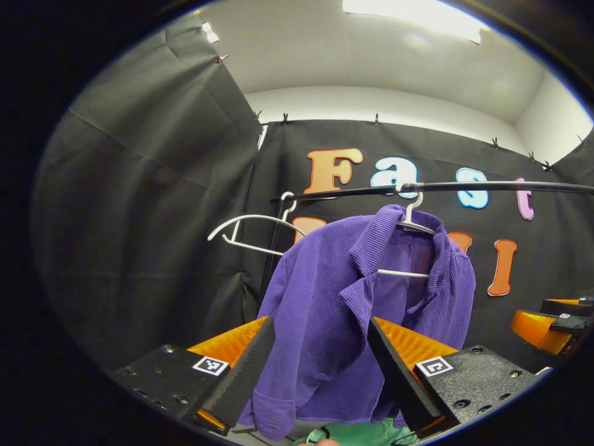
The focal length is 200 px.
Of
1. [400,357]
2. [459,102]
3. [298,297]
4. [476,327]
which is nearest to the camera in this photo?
[400,357]

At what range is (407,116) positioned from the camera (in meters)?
1.445

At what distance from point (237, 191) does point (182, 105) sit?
571mm

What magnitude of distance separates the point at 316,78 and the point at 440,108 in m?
1.512

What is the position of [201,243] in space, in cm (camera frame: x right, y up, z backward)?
(-38.7, -9.1, -72.6)

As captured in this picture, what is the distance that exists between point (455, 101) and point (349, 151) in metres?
1.929

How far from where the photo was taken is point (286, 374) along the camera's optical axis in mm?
205

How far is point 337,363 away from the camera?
0.242 m

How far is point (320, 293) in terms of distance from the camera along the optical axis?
0.260 m

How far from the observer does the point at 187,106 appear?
55.8 cm

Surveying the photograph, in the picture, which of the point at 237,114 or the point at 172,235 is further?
the point at 237,114

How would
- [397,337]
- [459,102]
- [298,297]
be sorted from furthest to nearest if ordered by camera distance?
[459,102] → [298,297] → [397,337]

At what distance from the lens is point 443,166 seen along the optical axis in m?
0.757

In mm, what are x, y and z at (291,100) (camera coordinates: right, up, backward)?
(-125, 1670, -1968)

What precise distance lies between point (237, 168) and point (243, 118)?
0.365 metres

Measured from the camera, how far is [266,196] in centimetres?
104.1

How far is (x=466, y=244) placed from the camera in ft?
1.945

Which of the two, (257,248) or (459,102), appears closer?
(257,248)

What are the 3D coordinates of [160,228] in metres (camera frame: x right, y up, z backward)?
(-0.454, -0.019, -0.539)

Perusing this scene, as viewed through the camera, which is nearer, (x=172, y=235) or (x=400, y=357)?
(x=400, y=357)

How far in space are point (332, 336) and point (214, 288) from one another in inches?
26.90

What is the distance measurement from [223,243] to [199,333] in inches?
18.63

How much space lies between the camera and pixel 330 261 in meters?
0.279
